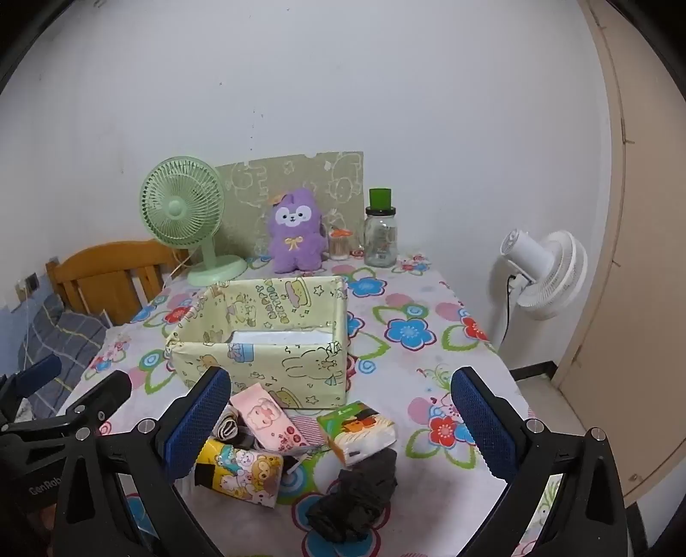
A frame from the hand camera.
| range to point (437, 282) | 548 mm |
| distance from camera to point (486, 104) | 547 mm |
| 3D distance between point (179, 177) and point (437, 282) | 602 mm |
| larger camera distance point (309, 365) or point (362, 486) | Point (309, 365) |
| closer to viewer point (179, 177) vs point (355, 345) | Point (355, 345) |
| 3D dist point (362, 486) to point (486, 104) | 913 mm |
| depth of point (424, 428) | 248 mm |
